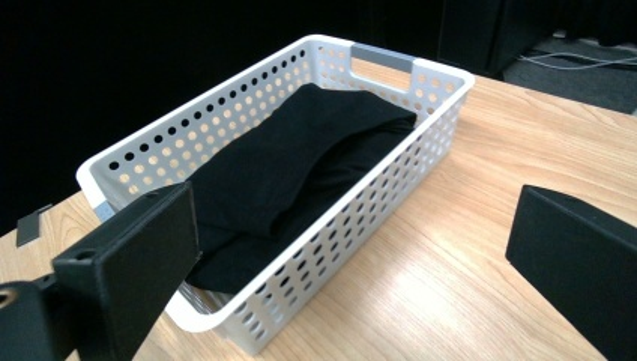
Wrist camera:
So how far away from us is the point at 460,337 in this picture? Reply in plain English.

Looking through the camera, the point at 460,337 is about 22 cm away.

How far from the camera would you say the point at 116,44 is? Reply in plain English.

Looking through the camera, the point at 116,44 is about 93 cm away.

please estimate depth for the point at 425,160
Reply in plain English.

The range from the camera to the point at 425,160 is 29 cm.

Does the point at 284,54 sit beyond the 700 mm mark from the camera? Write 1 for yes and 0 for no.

0

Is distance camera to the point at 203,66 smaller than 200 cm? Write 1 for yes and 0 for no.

1

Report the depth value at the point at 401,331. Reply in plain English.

The point at 401,331 appears at a camera distance of 22 cm.

